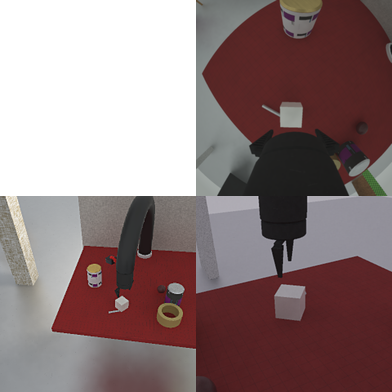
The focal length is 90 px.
Input: So how far away from us is the ball at <362, 128> in this picture? Use cm.
Output: 21.5
Input: How far is the can at <299, 16> from where the picture was taken? Use cm.
Output: 11.0
Input: The cube at <291, 114> — depth? Use cm.
Output: 18.9
Input: how far away is the point at <282, 129> from the camera in this shot
Use cm.
Output: 24.4
Input: Guess how far the point at <219, 148> is from the lens. Use cm.
Output: 105.6
Input: I need to know: is the point at <297, 110> nearer the camera than the point at <287, 70> is? Write 1 for yes and 0 for no.
Output: 1
